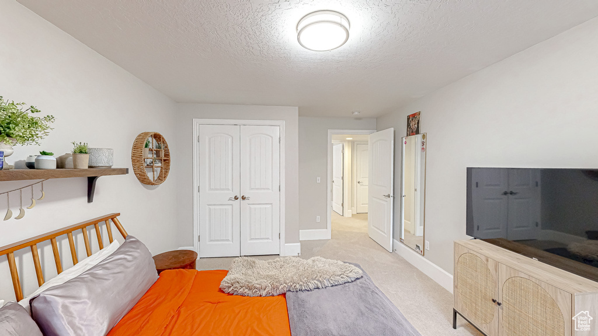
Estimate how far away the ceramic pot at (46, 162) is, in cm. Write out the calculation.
Edges: (34, 162), (56, 162)
True span ≈ 11.9 cm
Span in pixels = 56 − 34 = 22 px
Focal length ≈ 240 px
Distance from the camera = focal length × true span ÷ span in pixels = 240 × 11.9 ÷ 22 = 129.8 cm
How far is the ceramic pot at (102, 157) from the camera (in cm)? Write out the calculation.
Edges: (88, 157), (113, 157)
True span ≈ 17.6 cm
Span in pixels = 113 − 88 = 25 px
Distance from the camera = focal length × true span ÷ span in pixels = 240 × 17.6 ÷ 25 = 169.0 cm
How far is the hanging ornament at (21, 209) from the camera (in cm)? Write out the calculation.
Edges: (22, 189), (16, 219)
True span ≈ 16.2 cm
Span in pixels = √((22 − 16)² + (219 − 189)²) = 31 px
Distance from the camera = focal length × true span ÷ span in pixels = 240 × 16.2 ÷ 31 = 125.4 cm
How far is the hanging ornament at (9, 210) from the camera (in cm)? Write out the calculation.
Edges: (8, 192), (5, 220)
True span ≈ 14.6 cm
Span in pixels = √((8 − 5)² + (220 − 192)²) = 28 px
Distance from the camera = focal length × true span ÷ span in pixels = 240 × 14.6 ÷ 28 = 125.1 cm
